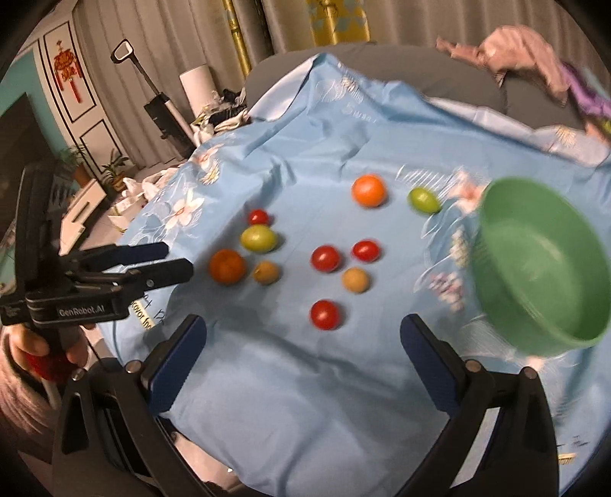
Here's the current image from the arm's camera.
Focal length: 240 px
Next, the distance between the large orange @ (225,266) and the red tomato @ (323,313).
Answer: 5in.
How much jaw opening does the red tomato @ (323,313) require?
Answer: 1in.
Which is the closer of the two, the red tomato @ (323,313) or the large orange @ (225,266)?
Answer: The red tomato.
